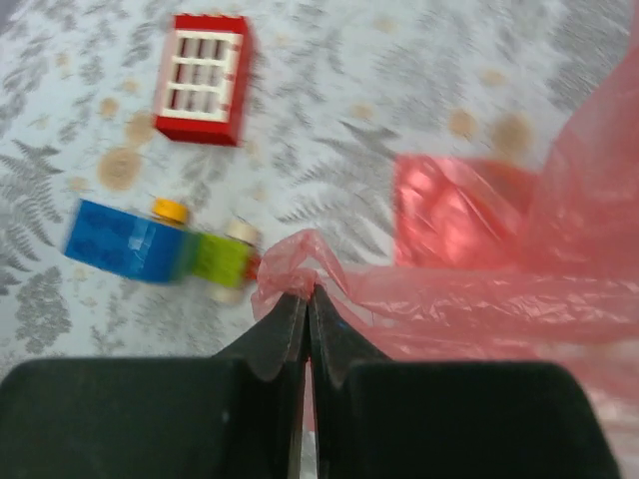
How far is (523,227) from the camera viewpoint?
0.29 meters

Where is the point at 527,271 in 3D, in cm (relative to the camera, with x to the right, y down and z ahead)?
(15.9, 2.1, 28.6)

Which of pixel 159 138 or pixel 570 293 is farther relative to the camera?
pixel 159 138

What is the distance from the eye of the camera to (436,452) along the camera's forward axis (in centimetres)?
2.9

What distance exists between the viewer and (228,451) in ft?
0.10

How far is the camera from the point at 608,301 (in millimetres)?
264

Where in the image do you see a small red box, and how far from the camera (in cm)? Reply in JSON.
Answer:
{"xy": [203, 78], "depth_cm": 30.5}

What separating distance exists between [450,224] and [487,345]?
0.09 metres

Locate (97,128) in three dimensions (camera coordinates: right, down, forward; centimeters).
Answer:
(-19.2, -10.3, 34.7)

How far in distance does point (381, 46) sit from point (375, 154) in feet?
0.31

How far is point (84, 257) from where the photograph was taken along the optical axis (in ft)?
0.66

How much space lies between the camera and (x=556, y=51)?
1.018ft

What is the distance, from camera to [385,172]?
31.6 centimetres

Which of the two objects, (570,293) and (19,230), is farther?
(19,230)

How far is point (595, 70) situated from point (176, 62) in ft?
1.09

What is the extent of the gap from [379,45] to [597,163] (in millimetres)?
189

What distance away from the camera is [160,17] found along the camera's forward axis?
35.2cm

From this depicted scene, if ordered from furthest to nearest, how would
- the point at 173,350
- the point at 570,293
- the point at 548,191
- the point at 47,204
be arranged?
the point at 47,204
the point at 173,350
the point at 548,191
the point at 570,293
